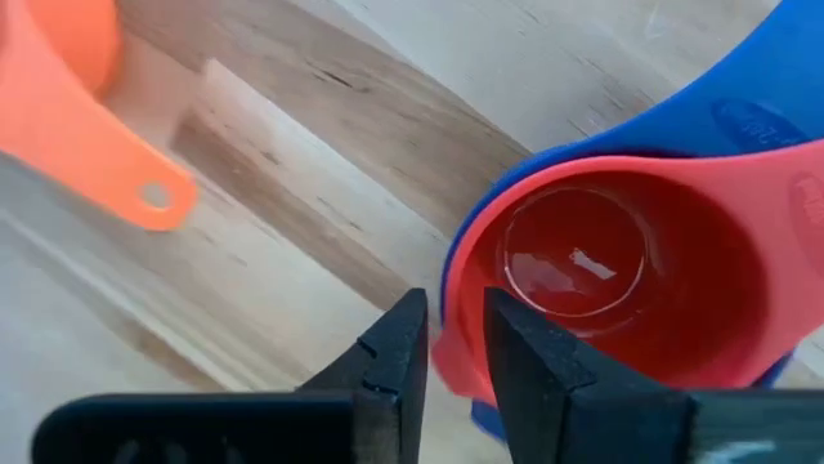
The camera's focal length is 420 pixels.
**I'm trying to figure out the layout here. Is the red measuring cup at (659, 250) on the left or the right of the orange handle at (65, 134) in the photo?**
Right

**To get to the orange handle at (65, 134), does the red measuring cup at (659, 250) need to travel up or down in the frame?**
Up

